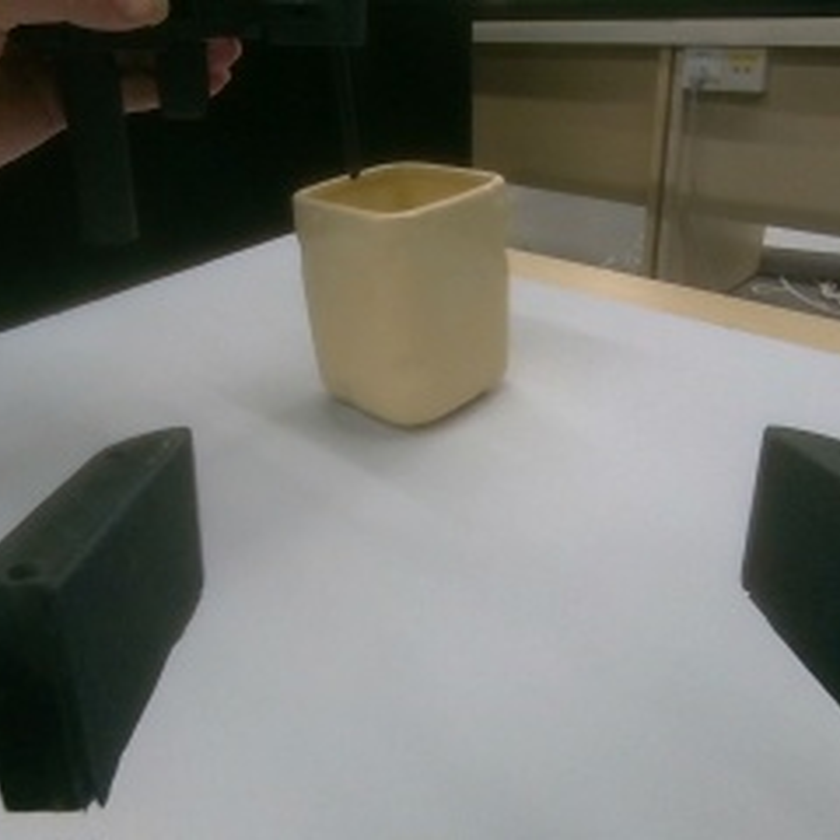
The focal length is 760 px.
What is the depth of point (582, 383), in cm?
41.3
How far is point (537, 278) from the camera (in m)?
0.60
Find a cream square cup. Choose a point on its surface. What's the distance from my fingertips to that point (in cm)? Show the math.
Where the fingertips would meet: pixel (465, 464), depth ~ 11.2 cm
Cream square cup: pixel (404, 225), depth ~ 32.5 cm
Ahead = object depth - fingertip depth = 32.5 - 11.2 = 21.3 cm
Right of the fingertips ~ -0.9 cm
Down from the fingertips ~ -8.9 cm
Distance = sqrt(ahead**2 + right**2 + down**2) = sqrt(21.3**2 + (-0.9)**2 + (-8.9)**2) = 23.1 cm
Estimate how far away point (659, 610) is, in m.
0.27
